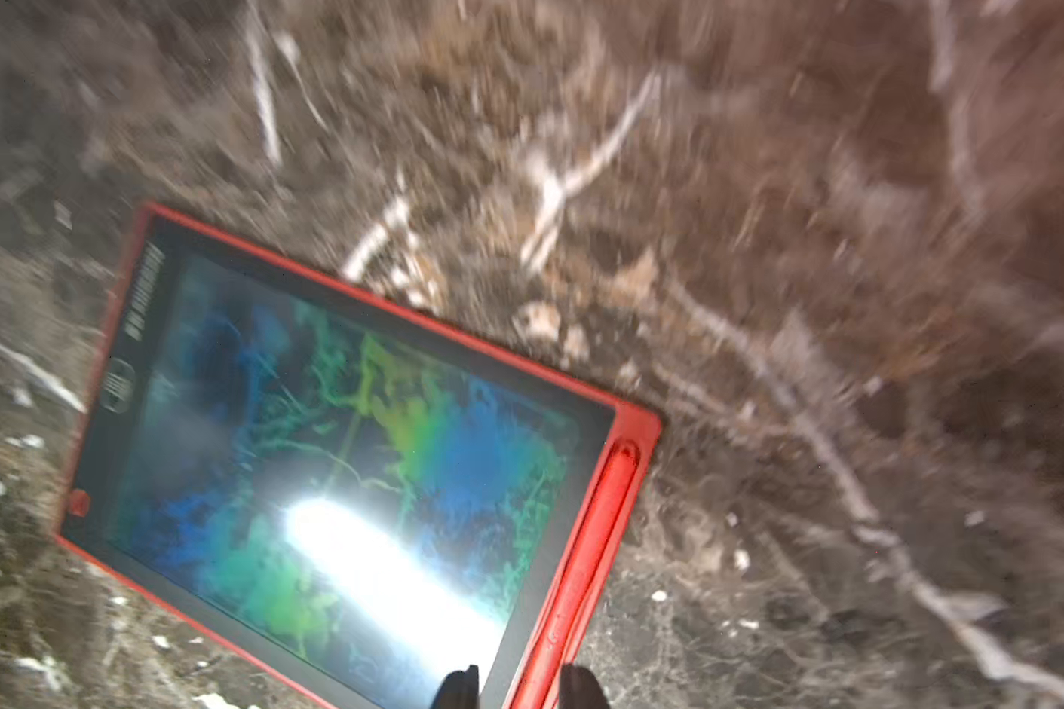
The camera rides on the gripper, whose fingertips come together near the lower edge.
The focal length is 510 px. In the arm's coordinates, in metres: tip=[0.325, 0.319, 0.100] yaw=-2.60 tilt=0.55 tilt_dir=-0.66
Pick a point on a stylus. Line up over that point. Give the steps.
Stylus: pixel (577, 579)
Going straight down, the gripper lands at: (562, 581)
Error right in the image: about 0.005 m
Error up in the image: about 0.001 m
Image right, in the arm's axes = (cos(yaw), sin(yaw)) = (cos(-2.60), sin(-2.60)) = (-0.857, -0.516)
Image up, in the arm's axes = (-sin(yaw), cos(yaw)) = (0.516, -0.857)
Move = error right * image right + error up * image up = 0.005 * (-0.857, -0.516) + 0.001 * (0.516, -0.857) = (-0.004, -0.003) m
Goal = tip + move = (0.325, 0.319) + (-0.004, -0.003) = (0.321, 0.316) m
Distance to move = sqrt((-0.004)^2 + (-0.003)^2) = 0.005 m
Lined up before the move (within 0.02 m)? 0.005 < 0.02, so yes
